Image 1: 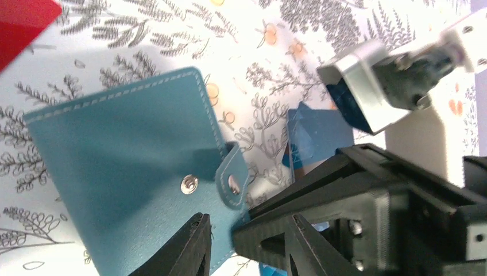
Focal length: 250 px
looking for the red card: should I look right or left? left
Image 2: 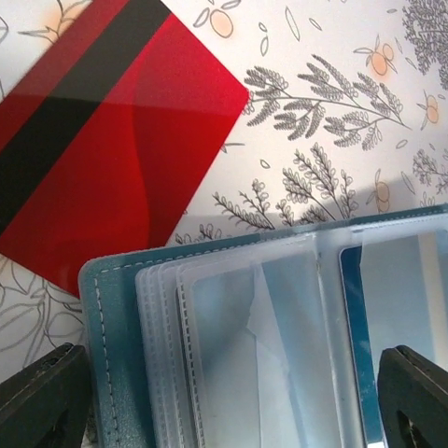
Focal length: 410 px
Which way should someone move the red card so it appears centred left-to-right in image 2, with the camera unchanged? right
